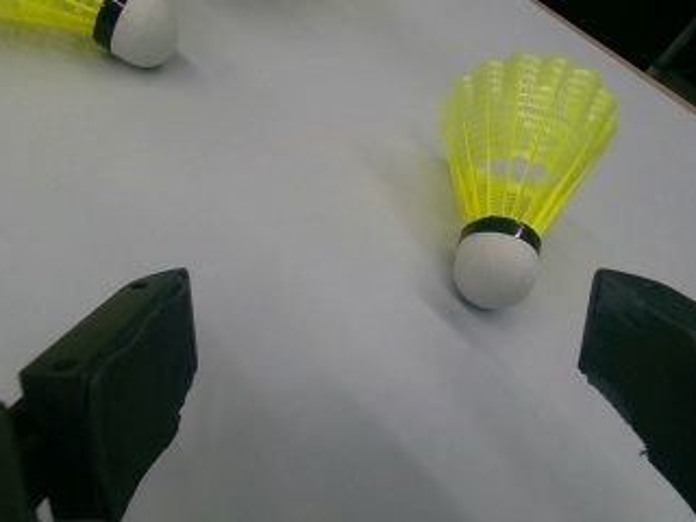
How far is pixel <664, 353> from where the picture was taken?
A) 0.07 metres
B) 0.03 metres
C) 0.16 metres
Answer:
A
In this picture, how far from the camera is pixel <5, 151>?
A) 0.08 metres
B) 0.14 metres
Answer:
B
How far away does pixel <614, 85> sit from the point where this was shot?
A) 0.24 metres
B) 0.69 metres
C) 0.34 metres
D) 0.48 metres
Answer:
C
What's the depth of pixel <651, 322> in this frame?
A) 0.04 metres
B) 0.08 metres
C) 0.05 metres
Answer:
B
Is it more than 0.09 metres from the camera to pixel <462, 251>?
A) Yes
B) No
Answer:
A
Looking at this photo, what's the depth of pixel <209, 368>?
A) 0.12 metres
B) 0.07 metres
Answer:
A
